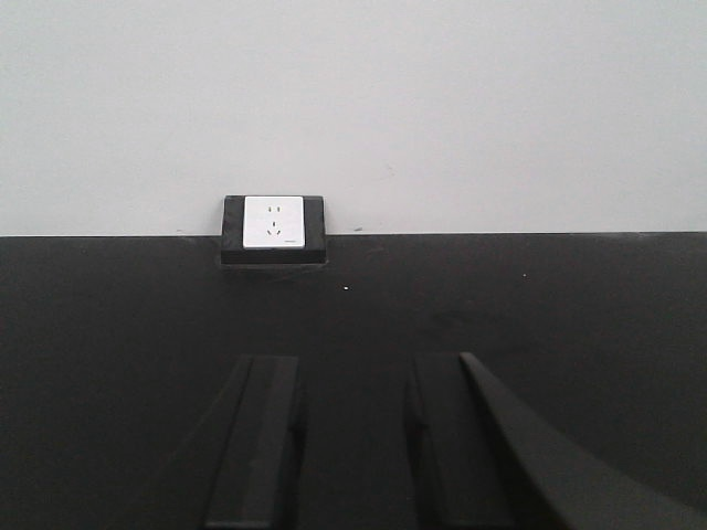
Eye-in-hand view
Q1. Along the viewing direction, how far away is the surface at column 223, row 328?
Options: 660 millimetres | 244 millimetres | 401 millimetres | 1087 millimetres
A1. 660 millimetres

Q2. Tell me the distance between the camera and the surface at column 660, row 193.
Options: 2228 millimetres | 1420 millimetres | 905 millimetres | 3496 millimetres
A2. 905 millimetres

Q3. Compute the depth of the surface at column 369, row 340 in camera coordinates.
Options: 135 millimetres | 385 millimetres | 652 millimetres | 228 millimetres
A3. 652 millimetres

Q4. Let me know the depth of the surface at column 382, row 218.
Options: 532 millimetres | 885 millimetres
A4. 885 millimetres

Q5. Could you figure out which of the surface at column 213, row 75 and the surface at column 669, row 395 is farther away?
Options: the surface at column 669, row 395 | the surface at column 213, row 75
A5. the surface at column 213, row 75

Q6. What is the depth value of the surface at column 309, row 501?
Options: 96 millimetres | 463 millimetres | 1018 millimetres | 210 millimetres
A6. 463 millimetres

